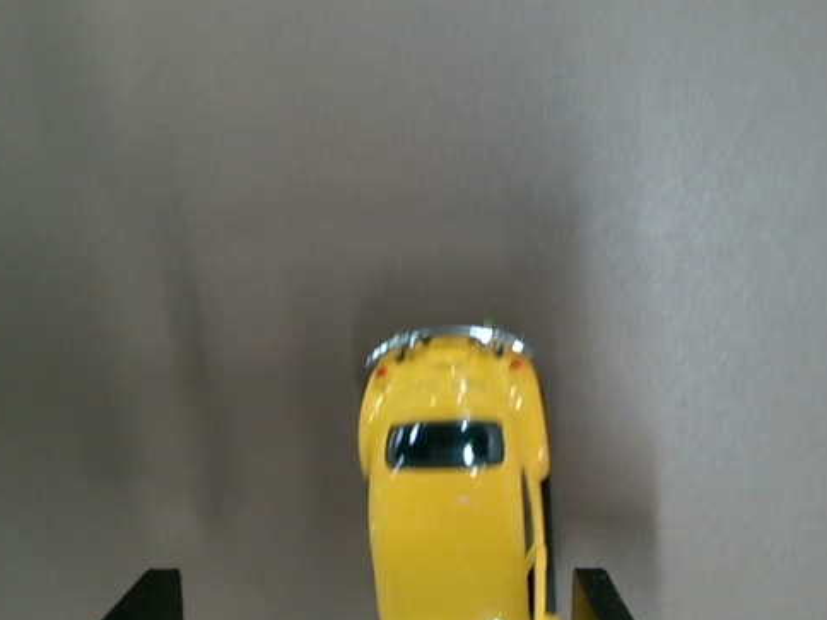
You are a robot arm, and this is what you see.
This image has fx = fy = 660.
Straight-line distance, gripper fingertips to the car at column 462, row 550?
The gap is 0.040 m.
